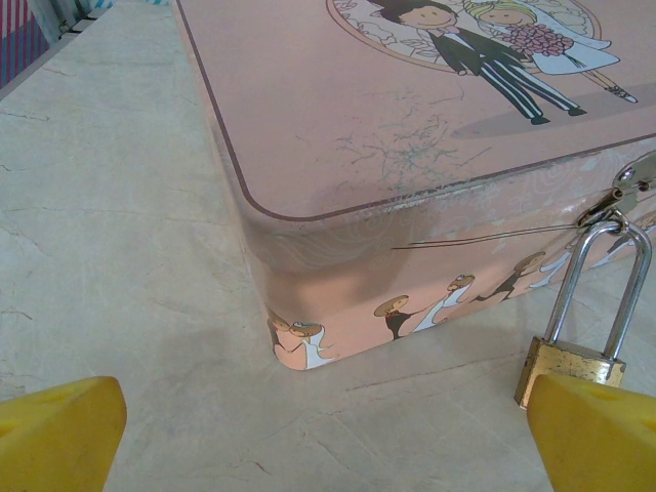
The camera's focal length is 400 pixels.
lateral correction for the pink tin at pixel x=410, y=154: Right
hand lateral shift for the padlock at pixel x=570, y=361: Right: 9 centimeters
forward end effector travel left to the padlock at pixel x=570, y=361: 4 centimeters
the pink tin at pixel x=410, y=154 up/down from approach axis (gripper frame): Up: 5 centimeters
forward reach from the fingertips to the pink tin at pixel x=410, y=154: 4 centimeters
